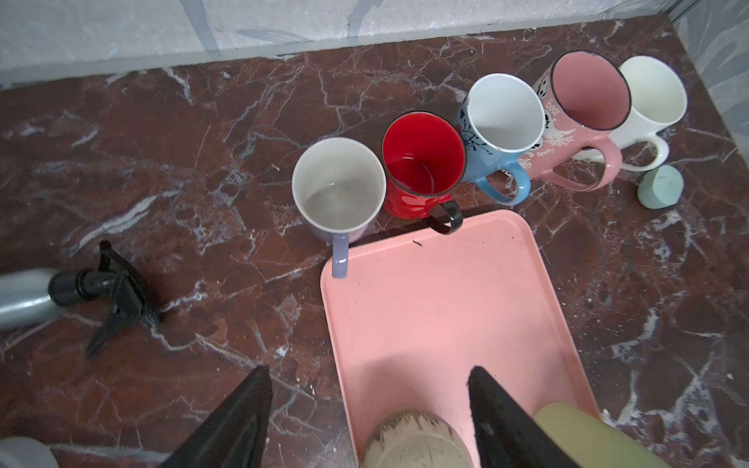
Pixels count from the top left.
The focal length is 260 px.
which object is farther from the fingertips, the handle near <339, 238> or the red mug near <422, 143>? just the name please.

the red mug

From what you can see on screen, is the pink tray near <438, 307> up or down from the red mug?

down

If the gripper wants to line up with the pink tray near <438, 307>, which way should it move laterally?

right

